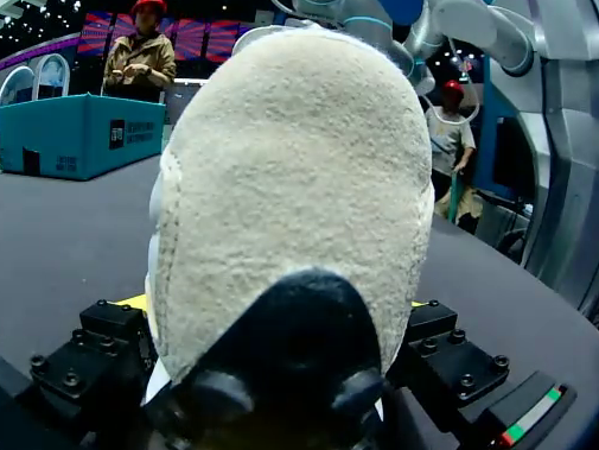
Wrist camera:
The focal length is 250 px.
Taking depth into account, the point at (x=99, y=50) and the point at (x=235, y=141) are 234.1 inches apart.
From the camera's viewpoint, the farther of the point at (x=186, y=281) and the point at (x=201, y=27) is the point at (x=201, y=27).
From the viewpoint of this photo, the point at (x=413, y=323) is 2.8 inches away.
